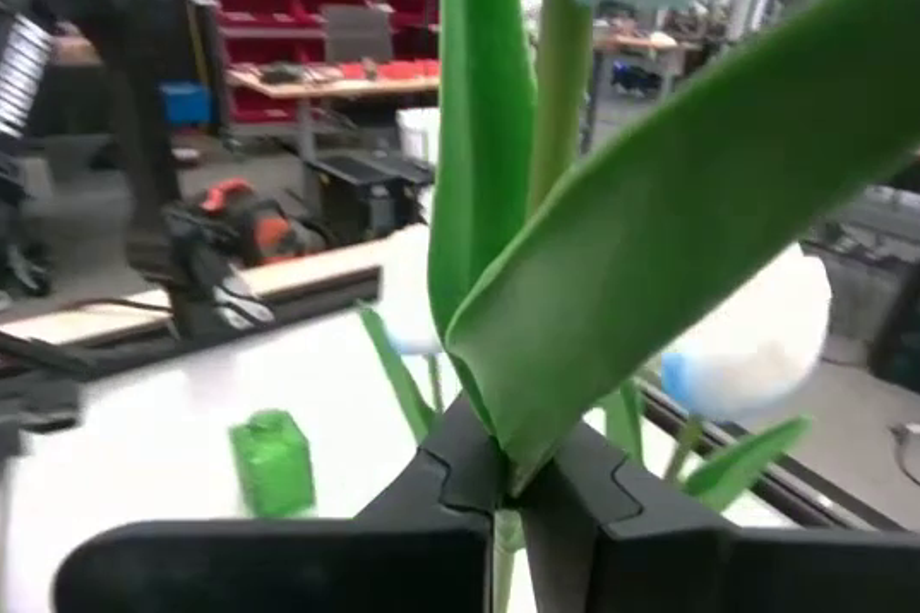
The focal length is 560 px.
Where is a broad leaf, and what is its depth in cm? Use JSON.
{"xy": [811, 110], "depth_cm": 4.2}
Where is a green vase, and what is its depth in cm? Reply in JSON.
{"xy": [271, 449], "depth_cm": 43.9}
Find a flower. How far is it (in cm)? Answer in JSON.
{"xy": [405, 288], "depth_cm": 19.6}
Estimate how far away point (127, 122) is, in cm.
53.8
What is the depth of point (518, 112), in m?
0.082
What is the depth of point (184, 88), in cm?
342.0
